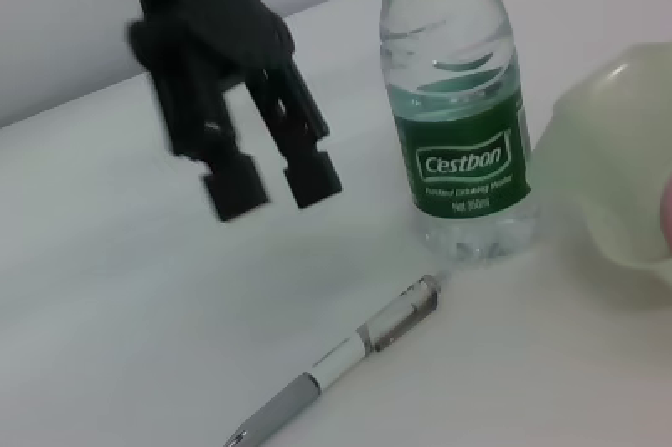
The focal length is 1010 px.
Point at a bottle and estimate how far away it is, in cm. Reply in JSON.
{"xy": [448, 52], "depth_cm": 44.4}
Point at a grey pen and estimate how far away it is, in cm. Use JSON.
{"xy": [418, 300], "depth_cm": 47.0}
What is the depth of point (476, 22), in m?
0.44
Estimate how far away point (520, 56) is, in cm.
68.0
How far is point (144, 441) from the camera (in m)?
0.46
